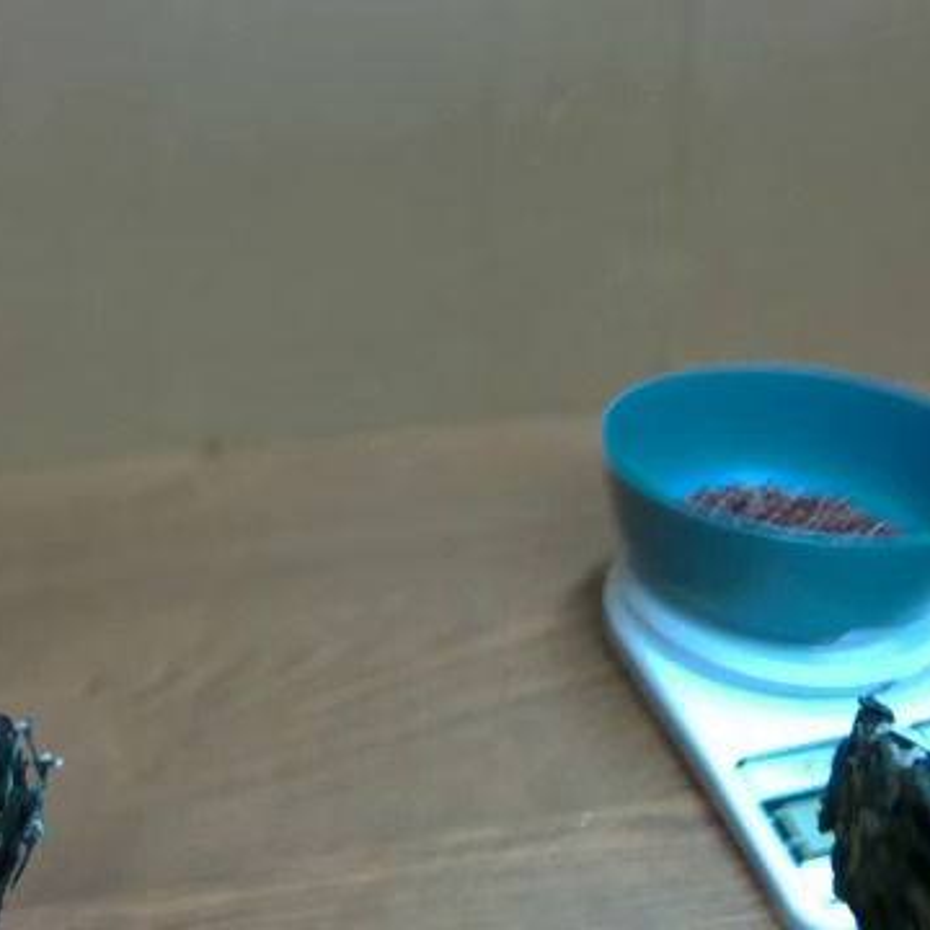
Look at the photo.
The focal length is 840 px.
[request] how far sideways is the white scale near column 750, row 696 from the tool tip
[reply] 12.3 centimetres to the right or so.
[request] how far in front of the tool tip is the blue bowl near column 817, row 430, along the approach
[reply] The blue bowl is 31.9 centimetres ahead.
[request] Along the gripper's forward direction, how far do the fingertips have left to the white scale?
[reply] About 18.7 centimetres.
[request] Lateral offset, tool tip to the blue bowl?
[reply] 19.1 centimetres to the right to line up with the blue bowl.
